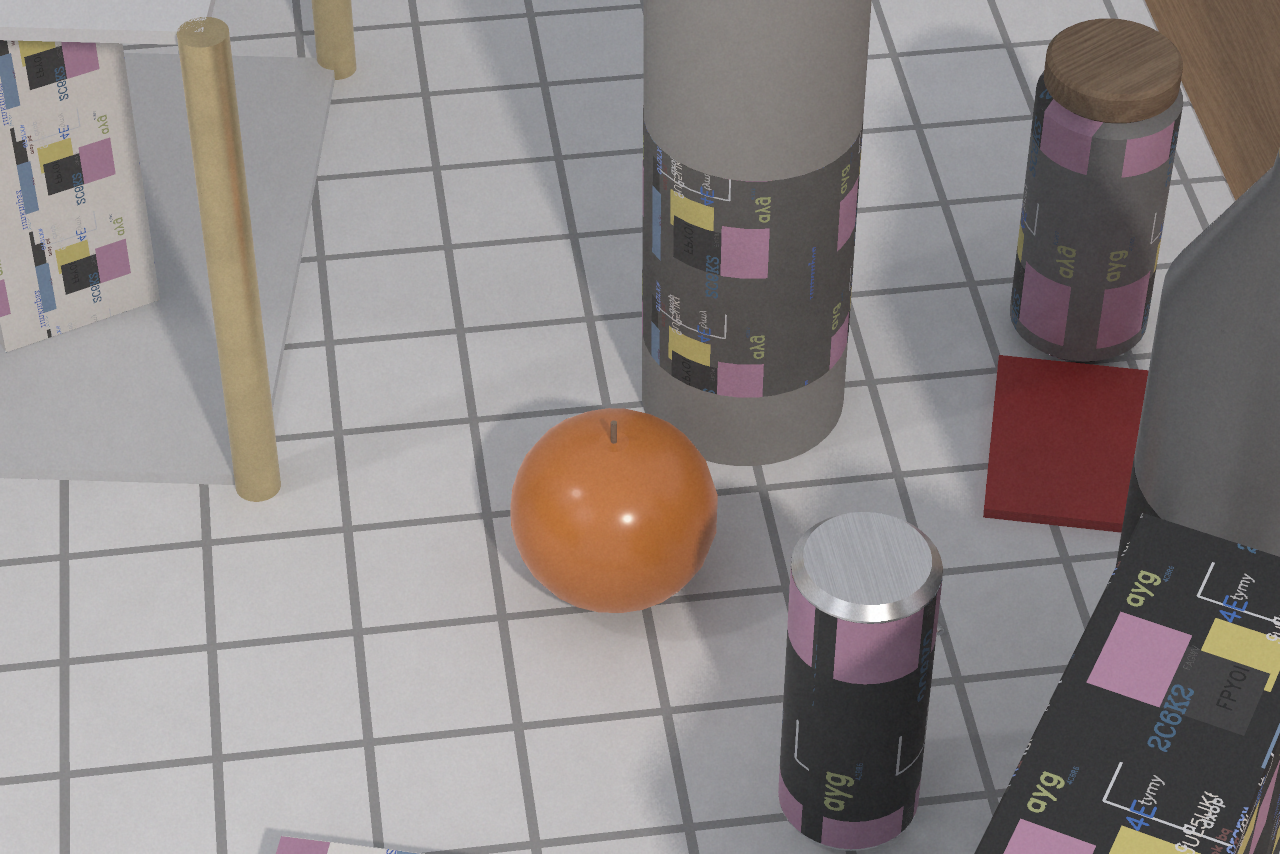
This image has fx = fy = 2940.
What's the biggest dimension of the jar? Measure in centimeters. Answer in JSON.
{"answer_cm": 15.3}
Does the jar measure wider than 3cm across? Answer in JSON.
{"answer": true}
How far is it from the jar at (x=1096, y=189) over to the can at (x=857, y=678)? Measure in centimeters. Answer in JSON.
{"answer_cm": 29.2}
